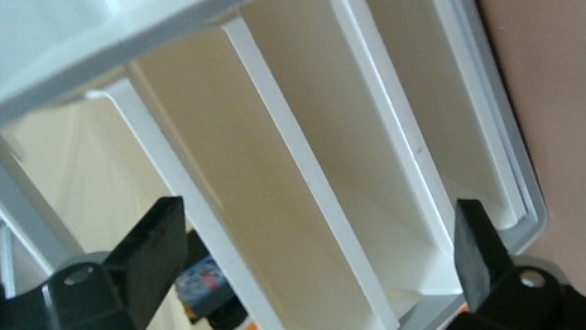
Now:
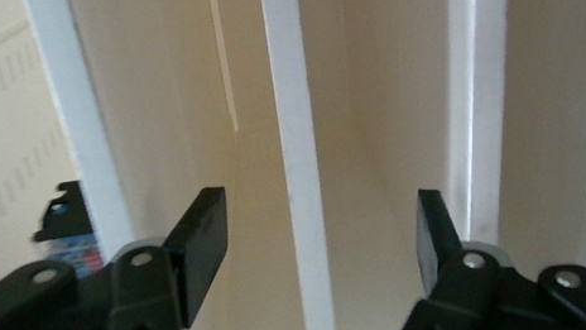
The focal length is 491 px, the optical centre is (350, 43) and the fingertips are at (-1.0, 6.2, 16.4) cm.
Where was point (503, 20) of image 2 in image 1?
[379, 34]
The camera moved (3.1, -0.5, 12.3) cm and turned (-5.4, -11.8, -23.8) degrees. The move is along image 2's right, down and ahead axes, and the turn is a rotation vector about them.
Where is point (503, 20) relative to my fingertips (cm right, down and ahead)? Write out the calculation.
In image 1: (379, 34)
Lens distortion: small, but the shift is too small to rely on once the turn is undone
Depth by eye ≈ 16.0 cm
Right of the camera = (x - centre x) * depth / focal length = (503 - 350) * 16.0 / 491 = 5.0 cm
Down from the camera = (y - centre y) * depth / focal length = (20 - 43) * 16.0 / 491 = -0.7 cm
Offset = (right, down, depth) - fingertips = (5.0, -0.7, 16.0) - (-1.0, 6.2, 16.4) = (6.0, -6.9, -0.4) cm
If I closed now, would that point be between the fingertips? no
